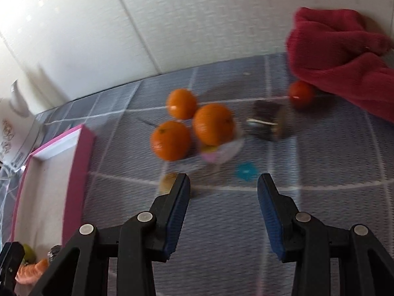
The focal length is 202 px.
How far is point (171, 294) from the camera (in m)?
0.117
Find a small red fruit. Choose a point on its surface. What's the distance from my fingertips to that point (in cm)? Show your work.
Where the fingertips would meet: pixel (224, 180), depth ≈ 12.9 cm
Small red fruit: pixel (301, 93), depth ≈ 18.6 cm
Forward = object depth − fingertip depth = 18.6 − 12.9 = 5.7 cm
Right of the fingertips ≈ 7.5 cm
Down from the fingertips ≈ -6.7 cm
Distance = √(forward² + right² + down²) = √(5.7² + 7.5² + (-6.7)²) = 11.6 cm
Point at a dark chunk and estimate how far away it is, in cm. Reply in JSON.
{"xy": [268, 123], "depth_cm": 16.3}
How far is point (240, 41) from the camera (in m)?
0.272
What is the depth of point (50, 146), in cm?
25.6
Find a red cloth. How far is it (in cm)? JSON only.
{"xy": [392, 86], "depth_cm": 13.1}
